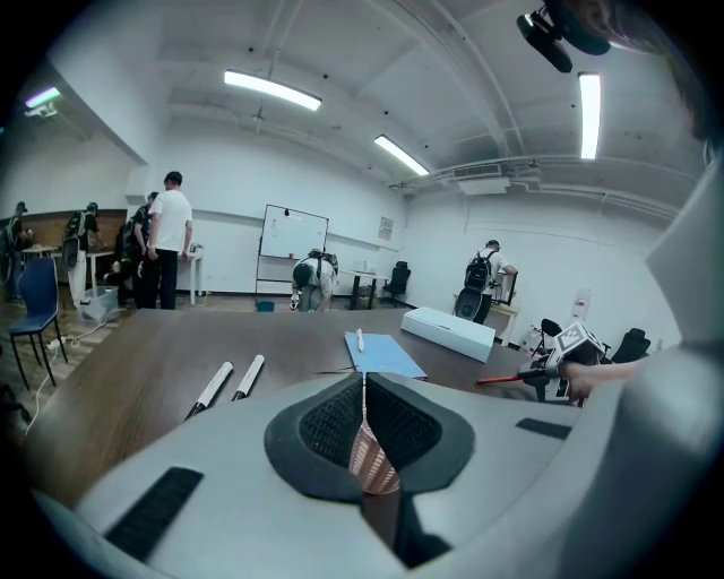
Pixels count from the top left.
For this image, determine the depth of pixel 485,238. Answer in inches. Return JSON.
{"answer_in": 114.8}

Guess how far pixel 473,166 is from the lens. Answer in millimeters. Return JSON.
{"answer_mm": 2224}

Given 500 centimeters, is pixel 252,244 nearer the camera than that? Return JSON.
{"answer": true}

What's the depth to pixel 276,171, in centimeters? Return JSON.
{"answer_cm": 251.3}

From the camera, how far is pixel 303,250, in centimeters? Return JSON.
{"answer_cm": 303.0}

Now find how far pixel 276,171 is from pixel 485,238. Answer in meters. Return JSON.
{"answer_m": 4.171}

